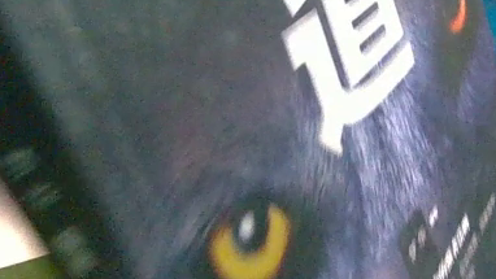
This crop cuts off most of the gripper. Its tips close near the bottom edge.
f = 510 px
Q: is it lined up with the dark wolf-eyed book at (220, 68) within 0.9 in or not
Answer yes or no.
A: no
